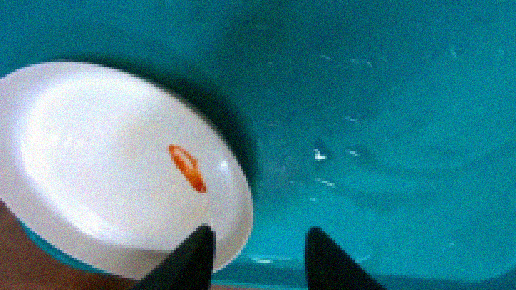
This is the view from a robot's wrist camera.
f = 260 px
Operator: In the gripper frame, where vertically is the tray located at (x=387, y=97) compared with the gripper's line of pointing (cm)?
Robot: Up: 3.1 centimeters
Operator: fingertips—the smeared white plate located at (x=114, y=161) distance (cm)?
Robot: 14.3 centimeters
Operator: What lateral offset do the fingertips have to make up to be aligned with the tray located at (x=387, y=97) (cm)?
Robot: Right: 7.4 centimeters
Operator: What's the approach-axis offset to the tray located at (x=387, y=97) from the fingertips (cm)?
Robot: 7.7 centimeters
